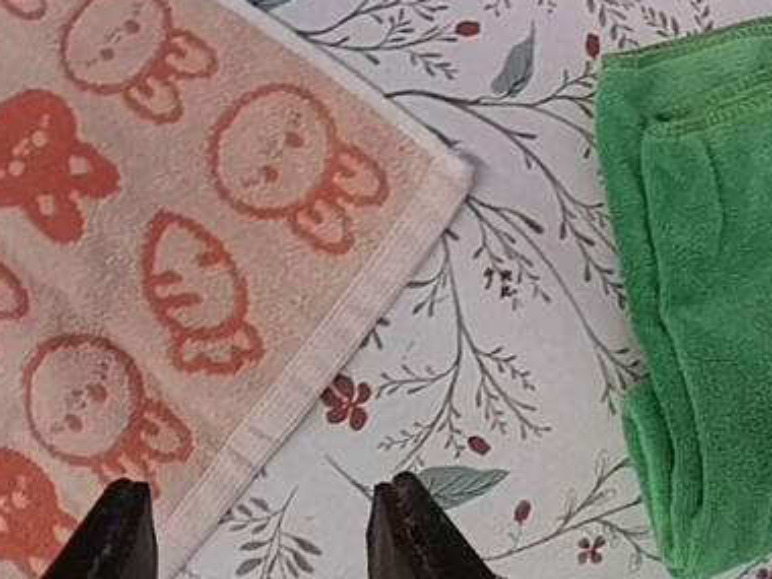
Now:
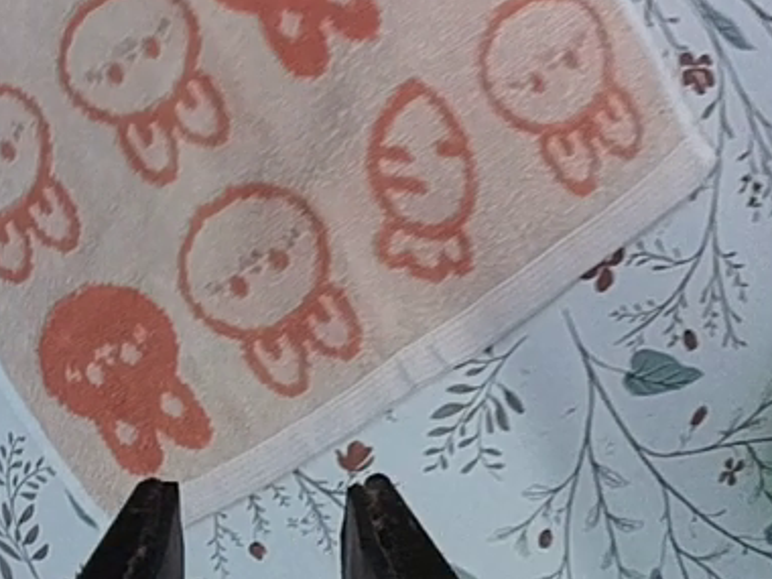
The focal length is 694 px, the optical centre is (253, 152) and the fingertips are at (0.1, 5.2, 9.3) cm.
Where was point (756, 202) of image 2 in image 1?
[511, 290]
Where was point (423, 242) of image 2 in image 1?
[212, 343]
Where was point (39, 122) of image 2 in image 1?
out of view
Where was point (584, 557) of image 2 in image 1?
out of view
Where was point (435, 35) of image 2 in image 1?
[168, 168]
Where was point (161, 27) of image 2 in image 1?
out of view
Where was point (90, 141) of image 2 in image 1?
out of view
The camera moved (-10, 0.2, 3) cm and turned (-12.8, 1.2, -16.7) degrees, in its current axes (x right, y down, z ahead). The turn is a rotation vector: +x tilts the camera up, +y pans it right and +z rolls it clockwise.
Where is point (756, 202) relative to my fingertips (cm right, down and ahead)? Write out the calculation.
In image 1: (511, 290)
Lens distortion: too large to triangulate
Depth by eye ~ 20.5 cm
Right of the camera ~ 18.2 cm
Down from the camera ~ 1.8 cm
Offset = (right, down, depth) - fingertips = (18.2, 1.8, 20.5) - (0.1, 5.2, 9.3) = (18.1, -3.4, 11.2) cm
If I closed now, would that point be between the fingertips? no
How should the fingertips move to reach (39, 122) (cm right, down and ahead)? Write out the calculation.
In image 1: out of view, so can't triangulate
Depth by eye ~ 22.3 cm
Right of the camera ~ -7.1 cm
Down from the camera ~ -1.0 cm
Offset = (right, down, depth) - fingertips = (-7.1, -1.0, 22.3) - (0.1, 5.2, 9.3) = (-7.2, -6.2, 13.0) cm
If I closed now, would that point be between the fingertips? no
